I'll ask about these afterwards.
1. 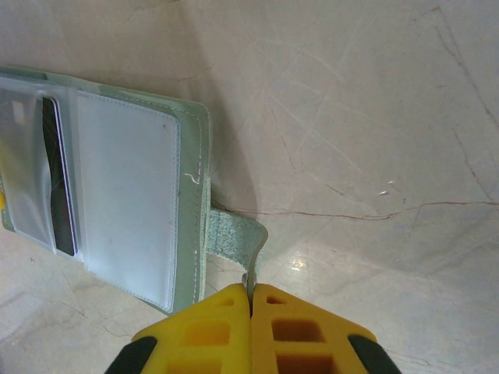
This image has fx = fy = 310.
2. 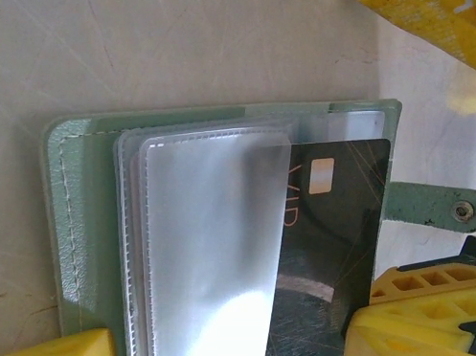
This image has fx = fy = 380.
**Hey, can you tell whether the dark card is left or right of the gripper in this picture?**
Right.

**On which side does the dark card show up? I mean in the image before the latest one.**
Left.

